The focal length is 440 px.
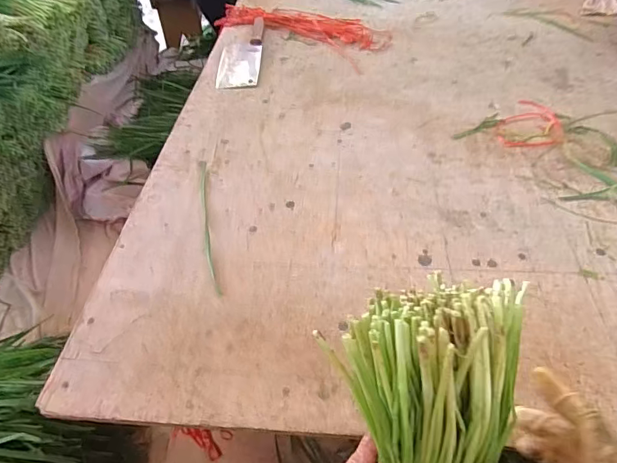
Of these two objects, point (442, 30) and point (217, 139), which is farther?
point (442, 30)

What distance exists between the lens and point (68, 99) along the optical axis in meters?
1.228

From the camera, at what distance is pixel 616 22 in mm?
951

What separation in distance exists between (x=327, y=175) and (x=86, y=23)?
3.375ft

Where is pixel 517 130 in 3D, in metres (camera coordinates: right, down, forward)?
(0.345, -0.166, 0.738)

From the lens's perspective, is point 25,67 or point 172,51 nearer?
point 25,67

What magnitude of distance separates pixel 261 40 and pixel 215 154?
1.348ft

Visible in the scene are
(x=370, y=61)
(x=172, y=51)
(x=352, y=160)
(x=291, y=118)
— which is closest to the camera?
(x=352, y=160)

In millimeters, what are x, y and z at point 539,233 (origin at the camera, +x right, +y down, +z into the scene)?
(306, 2, 592)

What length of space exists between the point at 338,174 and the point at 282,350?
0.313 meters

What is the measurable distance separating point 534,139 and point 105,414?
0.719 m

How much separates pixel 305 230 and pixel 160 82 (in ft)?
3.717

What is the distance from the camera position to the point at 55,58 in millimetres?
1185

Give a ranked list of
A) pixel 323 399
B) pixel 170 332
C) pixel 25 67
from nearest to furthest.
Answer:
1. pixel 323 399
2. pixel 170 332
3. pixel 25 67

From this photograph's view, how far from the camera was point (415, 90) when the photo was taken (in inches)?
33.58

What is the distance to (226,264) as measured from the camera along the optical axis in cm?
58.2

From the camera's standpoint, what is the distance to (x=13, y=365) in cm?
73.6

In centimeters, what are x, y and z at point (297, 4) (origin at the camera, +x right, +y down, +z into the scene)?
(-2.8, -58.9, 115.6)

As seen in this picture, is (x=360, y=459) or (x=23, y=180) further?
(x=23, y=180)

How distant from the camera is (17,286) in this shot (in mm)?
1061

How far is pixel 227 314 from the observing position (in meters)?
0.531

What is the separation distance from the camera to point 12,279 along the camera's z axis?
1079 millimetres

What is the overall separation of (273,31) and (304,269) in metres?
0.699
